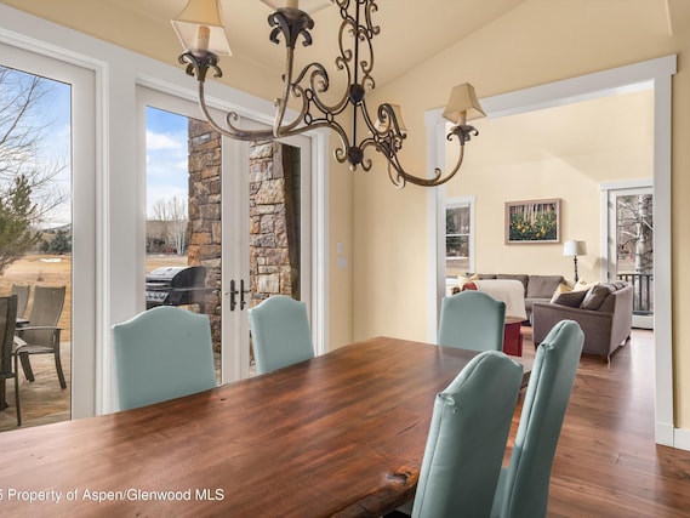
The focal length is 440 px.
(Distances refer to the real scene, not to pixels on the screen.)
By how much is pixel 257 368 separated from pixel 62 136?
5.21ft

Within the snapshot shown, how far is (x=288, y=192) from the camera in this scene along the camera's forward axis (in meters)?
3.64

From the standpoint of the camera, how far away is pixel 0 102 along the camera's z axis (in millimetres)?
2095

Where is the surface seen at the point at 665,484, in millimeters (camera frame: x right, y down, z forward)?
(1640, 1156, 2263)

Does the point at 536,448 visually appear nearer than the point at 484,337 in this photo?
Yes

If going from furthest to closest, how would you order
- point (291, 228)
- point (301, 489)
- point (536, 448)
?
point (291, 228), point (536, 448), point (301, 489)

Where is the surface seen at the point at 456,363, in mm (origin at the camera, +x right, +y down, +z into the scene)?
(506, 473, 2006)

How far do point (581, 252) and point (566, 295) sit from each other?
2.14 m

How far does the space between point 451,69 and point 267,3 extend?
2497mm

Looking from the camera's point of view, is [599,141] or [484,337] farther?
[599,141]

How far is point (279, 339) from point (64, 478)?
1.21 m

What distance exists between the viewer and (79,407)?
2.38 m

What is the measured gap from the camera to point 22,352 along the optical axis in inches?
85.8

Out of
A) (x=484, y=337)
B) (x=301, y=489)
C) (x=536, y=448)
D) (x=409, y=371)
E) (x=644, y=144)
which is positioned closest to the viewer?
(x=301, y=489)

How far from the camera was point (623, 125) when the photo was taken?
6.83 meters

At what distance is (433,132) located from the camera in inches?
144

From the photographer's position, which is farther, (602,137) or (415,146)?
(602,137)

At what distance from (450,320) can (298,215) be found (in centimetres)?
173

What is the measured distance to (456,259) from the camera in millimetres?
8647

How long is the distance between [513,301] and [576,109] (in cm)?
344

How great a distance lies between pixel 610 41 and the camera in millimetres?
2856

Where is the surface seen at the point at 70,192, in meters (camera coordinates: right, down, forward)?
(-1.45, -0.35, 2.34)

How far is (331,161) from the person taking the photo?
3872 millimetres
